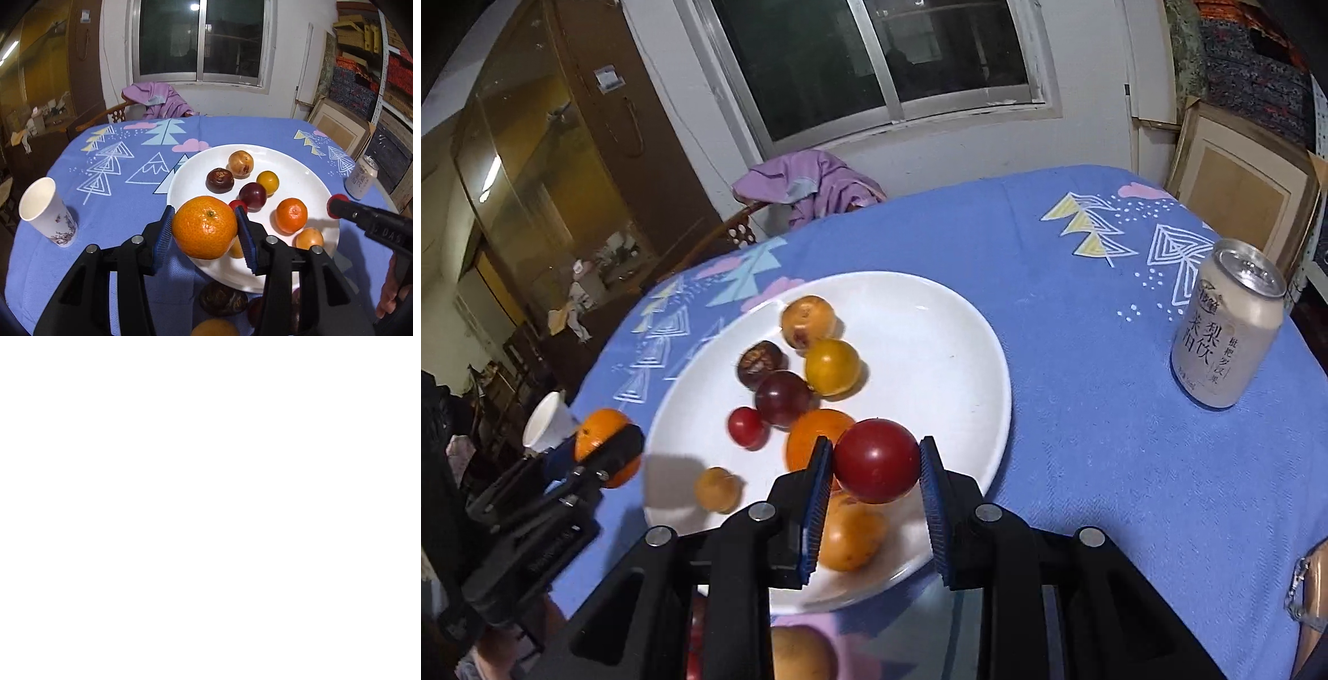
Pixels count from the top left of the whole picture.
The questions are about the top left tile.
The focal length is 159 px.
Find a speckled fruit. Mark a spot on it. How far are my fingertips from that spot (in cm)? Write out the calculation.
Where the fingertips would meet: pixel (203, 212), depth ~ 13.1 cm
Speckled fruit: pixel (240, 163), depth ~ 24.7 cm
Ahead = object depth - fingertip depth = 24.7 - 13.1 = 11.6 cm
Right of the fingertips ~ 5.8 cm
Down from the fingertips ~ -4.5 cm
Straight-line distance = sqrt(ahead**2 + right**2 + down**2) = sqrt(11.6**2 + 5.8**2 + (-4.5)**2) = 13.7 cm
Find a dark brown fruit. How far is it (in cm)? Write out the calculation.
Location: (220, 180)
Opposite edges: (206, 178), (234, 184)
Apparent span = sqrt((234 - 206)**2 + (184 - 178)**2) = 29 px
Real span ~ 4.2 cm
Distance = focal length * real span / apparent span = 159 * 4.2 / 29 = 23.0 cm
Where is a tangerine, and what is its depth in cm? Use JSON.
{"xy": [291, 215], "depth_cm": 16.6}
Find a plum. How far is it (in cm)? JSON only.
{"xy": [253, 195], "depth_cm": 19.7}
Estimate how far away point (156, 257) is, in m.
0.068
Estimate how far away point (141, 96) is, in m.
0.851
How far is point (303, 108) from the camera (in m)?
1.218
